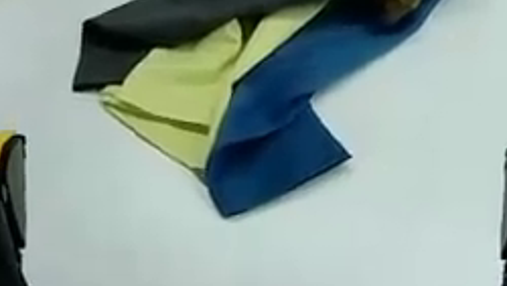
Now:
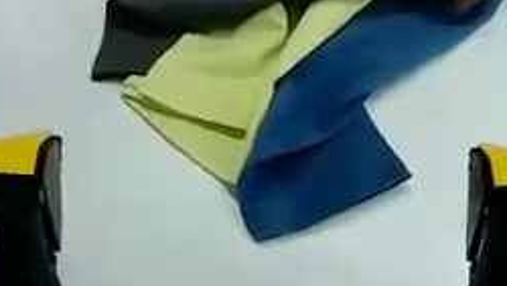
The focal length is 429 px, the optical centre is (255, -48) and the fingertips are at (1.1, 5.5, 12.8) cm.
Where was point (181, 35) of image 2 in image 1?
[150, 50]
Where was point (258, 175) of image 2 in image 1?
[221, 162]
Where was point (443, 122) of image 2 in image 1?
[380, 115]
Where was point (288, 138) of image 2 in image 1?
[245, 131]
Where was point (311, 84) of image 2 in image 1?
[263, 85]
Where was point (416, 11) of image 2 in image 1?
[353, 23]
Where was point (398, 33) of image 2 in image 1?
[337, 42]
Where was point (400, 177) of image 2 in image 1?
[341, 158]
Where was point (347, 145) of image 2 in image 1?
[295, 134]
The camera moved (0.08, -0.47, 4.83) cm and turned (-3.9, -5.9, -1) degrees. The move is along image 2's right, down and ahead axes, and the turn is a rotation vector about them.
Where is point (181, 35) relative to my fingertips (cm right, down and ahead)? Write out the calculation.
In image 1: (150, 50)
Lens distortion: too large to triangulate
Depth ≈ 31.2 cm
Right of the camera ≈ -5.5 cm
Down from the camera ≈ 6.2 cm
Offset = (right, down, depth) - fingertips = (-5.5, 6.2, 31.2) - (1.1, 5.5, 12.8) = (-6.6, 0.7, 18.4) cm
Is that point where the fingertips would close? no
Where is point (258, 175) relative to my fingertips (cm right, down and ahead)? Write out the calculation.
In image 1: (221, 162)
Lens distortion: noticeable, but triangulation still works here
Corrected for the turn = (221, 162) rotated by (3.9, 5.9, 1) degrees = (262, 126)
Parallax in y = 126 - 175 = -49 px
Pixels from centre = 126 - (-48) = 174 px
Depth = (focal length · move down - pixels from centre · move ahead) / parallax = (429 · (-0.47) - 174 · 4.83) / (-49) = (-201.63 - 840.42) / (-49) = -1042.05 / (-49) = 21.3 cm
Right of the camera ≈ 0.2 cm
Down from the camera ≈ 12.3 cm
Offset = (right, down, depth) - fingertips = (0.2, 12.3, 21.3) - (1.1, 5.5, 12.8) = (-0.9, 6.8, 8.5) cm
Is that point where the fingertips would close? no
